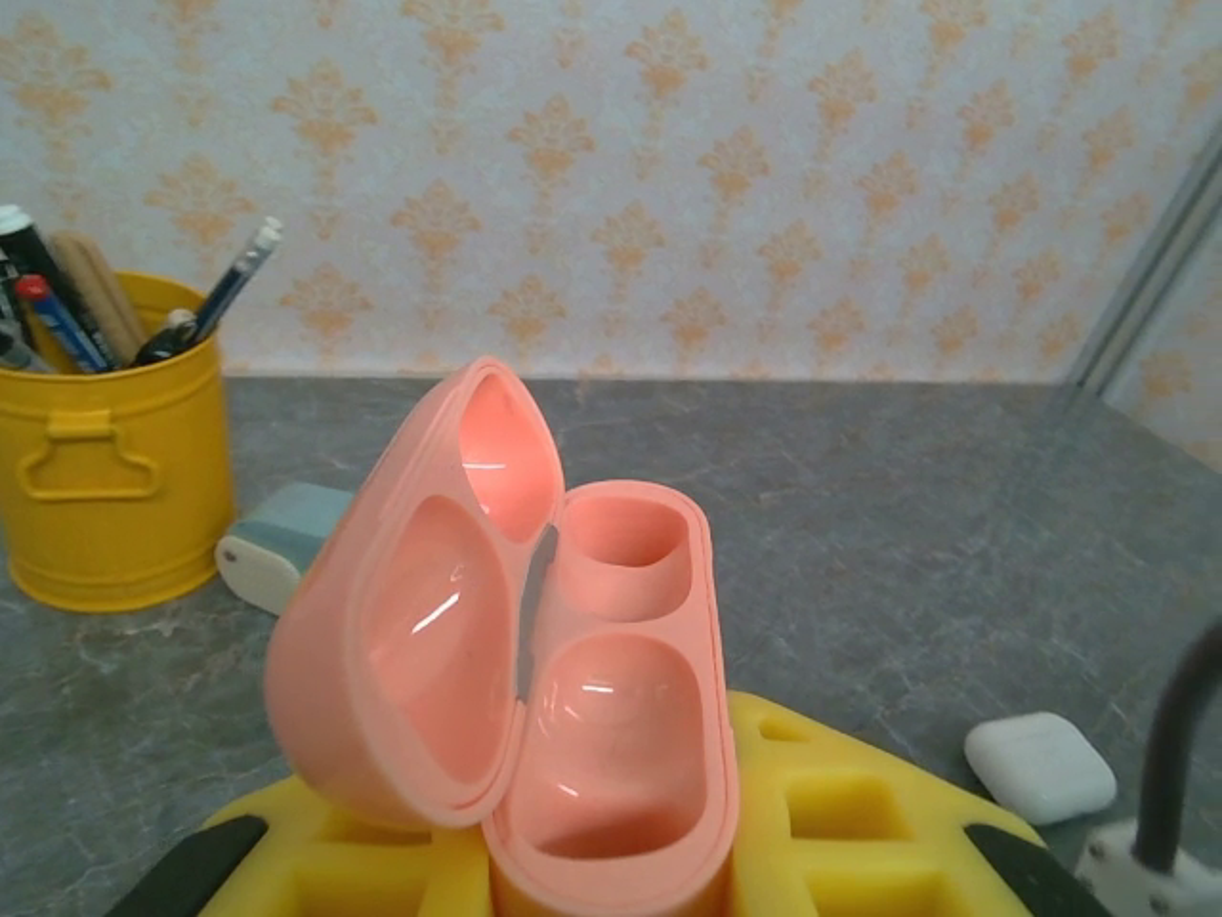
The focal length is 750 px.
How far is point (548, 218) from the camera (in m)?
0.534
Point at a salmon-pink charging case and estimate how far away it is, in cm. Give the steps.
Location: (461, 682)
Opposite edges: (337, 531), (738, 794)
Span in pixels = √((738 − 337)² + (794 − 531)²) = 480 px
True span ≈ 4.0 cm
Distance from the camera = focal length × true span / span in pixels = 750 × 4.0 / 480 = 6.2 cm
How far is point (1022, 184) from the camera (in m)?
0.649
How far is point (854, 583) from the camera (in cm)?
42.9
